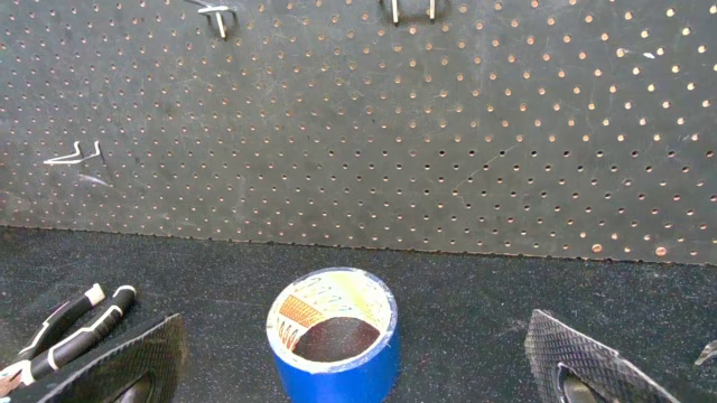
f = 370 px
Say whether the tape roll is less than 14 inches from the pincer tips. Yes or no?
yes
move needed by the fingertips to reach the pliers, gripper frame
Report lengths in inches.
left by 10.0 inches; down by 6.8 inches; forward by 4.7 inches
